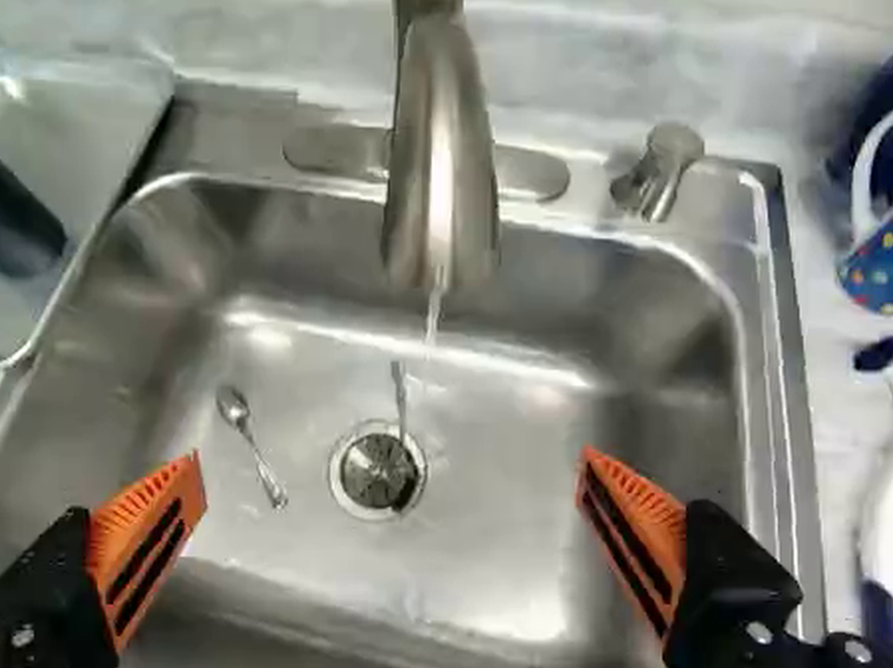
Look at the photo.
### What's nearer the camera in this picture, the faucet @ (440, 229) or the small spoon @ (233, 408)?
The faucet.

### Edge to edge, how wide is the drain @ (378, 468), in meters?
Roughly 0.108 m.

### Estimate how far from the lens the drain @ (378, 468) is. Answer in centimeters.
Roughly 55.2 cm.

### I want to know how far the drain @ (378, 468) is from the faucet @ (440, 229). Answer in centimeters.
Roughly 40.8 cm.

